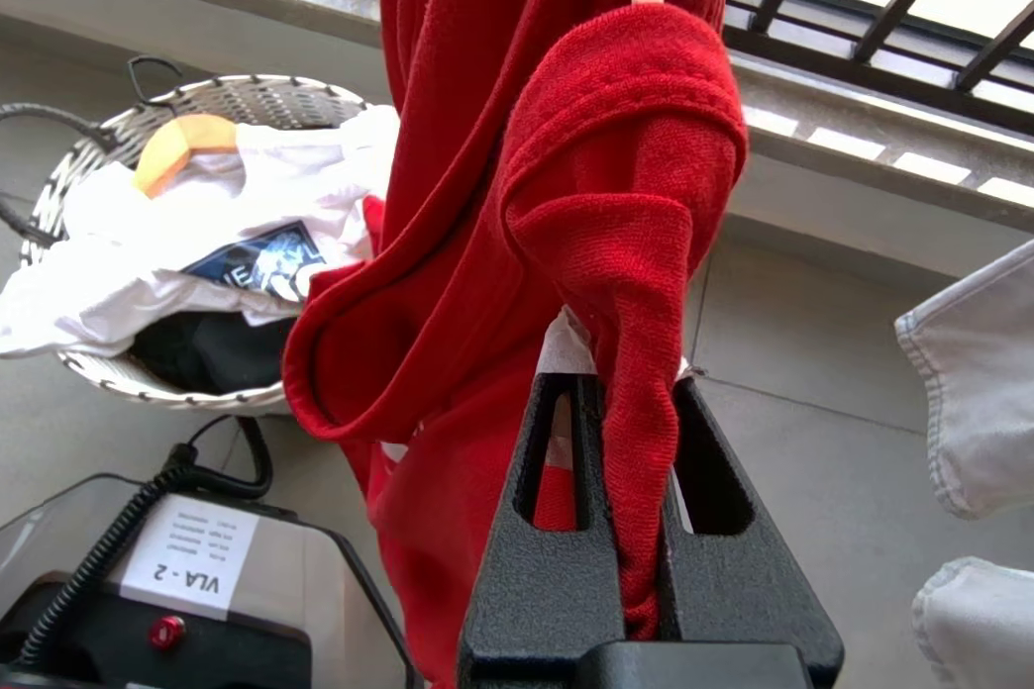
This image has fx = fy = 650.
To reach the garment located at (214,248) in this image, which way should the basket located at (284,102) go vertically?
down
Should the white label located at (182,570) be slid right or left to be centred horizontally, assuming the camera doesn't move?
right
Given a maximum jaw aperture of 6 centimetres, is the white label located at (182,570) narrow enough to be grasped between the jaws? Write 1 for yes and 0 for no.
0
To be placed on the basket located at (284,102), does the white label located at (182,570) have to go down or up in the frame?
up
